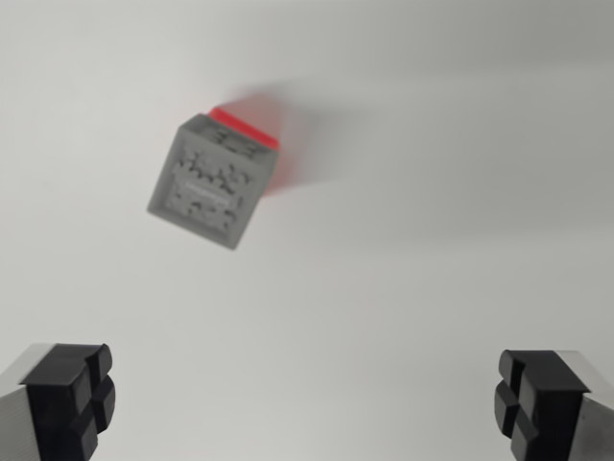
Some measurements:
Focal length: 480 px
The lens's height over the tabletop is three hundred seventy millimetres.
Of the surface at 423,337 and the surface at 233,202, the surface at 423,337 is lower.
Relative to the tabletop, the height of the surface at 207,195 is one hundred five millimetres.
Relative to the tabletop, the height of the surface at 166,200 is one hundred four millimetres.
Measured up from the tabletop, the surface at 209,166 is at one hundred two millimetres.
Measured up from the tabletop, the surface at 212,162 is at one hundred three millimetres.
